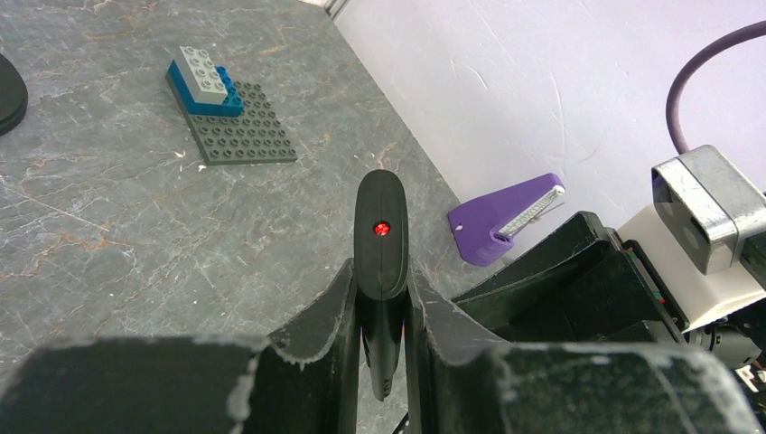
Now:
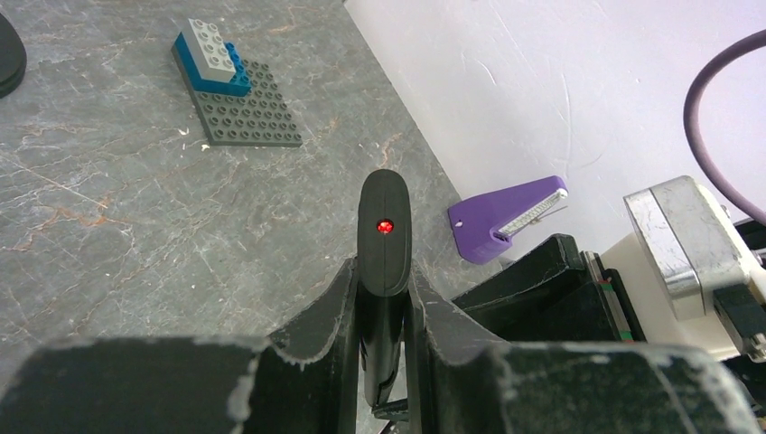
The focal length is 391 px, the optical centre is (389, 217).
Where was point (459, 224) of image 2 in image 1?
[459, 228]
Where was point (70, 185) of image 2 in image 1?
[73, 212]
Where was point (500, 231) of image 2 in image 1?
[501, 231]
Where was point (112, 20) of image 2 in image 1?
[108, 53]
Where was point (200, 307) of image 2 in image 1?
[202, 322]
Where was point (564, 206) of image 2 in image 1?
[561, 202]
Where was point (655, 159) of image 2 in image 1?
[650, 150]
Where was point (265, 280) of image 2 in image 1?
[266, 293]
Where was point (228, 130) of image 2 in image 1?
[224, 150]
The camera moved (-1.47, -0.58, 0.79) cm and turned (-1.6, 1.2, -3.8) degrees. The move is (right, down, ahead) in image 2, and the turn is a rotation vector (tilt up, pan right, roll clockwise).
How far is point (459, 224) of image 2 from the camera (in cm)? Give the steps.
In image 1: (459, 228)
Lens distortion: small
With the camera's turn undone = (459, 228) rotated by (1.6, -1.2, 3.8) degrees = (450, 221)
Parallax in x = 450 - 459 = -9 px, too small to triangulate
Depth by eye: about 71.4 cm
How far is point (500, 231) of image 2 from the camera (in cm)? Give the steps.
In image 1: (501, 231)
Lens distortion: small
With the camera's turn undone = (501, 231) rotated by (1.6, -1.2, 3.8) degrees = (491, 227)
Parallax in x = 491 - 500 = -9 px, too small to triangulate
Depth by eye: about 67.8 cm
